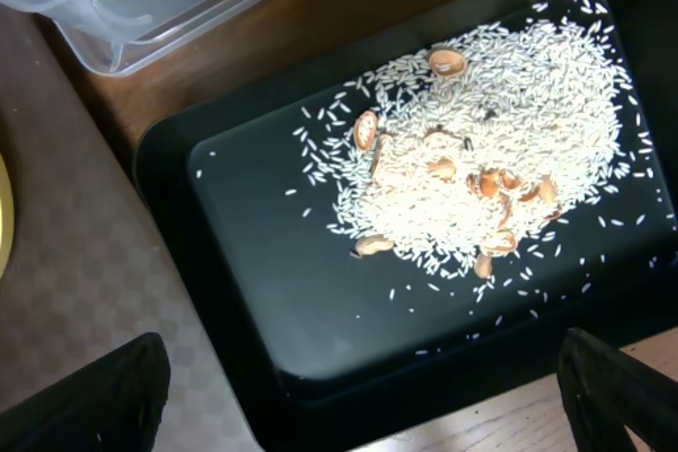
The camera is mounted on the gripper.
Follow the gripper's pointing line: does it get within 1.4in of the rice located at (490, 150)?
No.

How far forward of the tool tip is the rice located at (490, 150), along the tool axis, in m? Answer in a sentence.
The along-axis distance from the fingertips to the rice located at (490, 150) works out to 0.154m.

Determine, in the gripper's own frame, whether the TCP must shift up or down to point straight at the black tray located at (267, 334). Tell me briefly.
It's down.

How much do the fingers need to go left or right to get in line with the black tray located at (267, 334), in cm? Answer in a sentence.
The sideways correction needed to align the end effector with the black tray located at (267, 334) is 5.2cm to the left.

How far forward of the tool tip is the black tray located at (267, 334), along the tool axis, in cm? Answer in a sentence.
Only counting the approach direction, the black tray located at (267, 334) is forward of the fingertip plane by 12.4cm.

